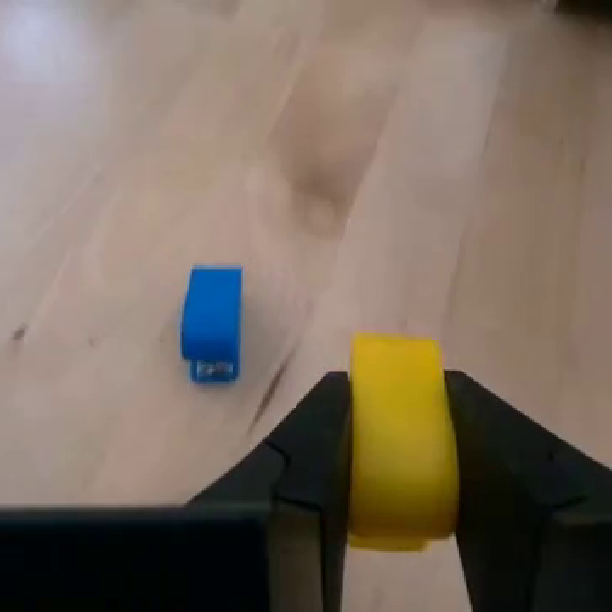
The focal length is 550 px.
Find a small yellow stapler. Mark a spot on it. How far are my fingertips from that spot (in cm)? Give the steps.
Where the fingertips would meet: at (400, 400), depth ~ 10.9 cm
Small yellow stapler: at (400, 432), depth ~ 9.0 cm
Ahead = object depth - fingertip depth = 9.0 - 10.9 = -1.9 cm
Right of the fingertips ~ -0.2 cm
Down from the fingertips ~ 0.2 cm
Straight-line distance = sqrt(ahead**2 + right**2 + down**2) = sqrt((-1.9)**2 + (-0.2)**2 + 0.2**2) = 1.9 cm
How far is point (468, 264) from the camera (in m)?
0.221
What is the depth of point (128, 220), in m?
0.215
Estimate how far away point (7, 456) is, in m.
0.168
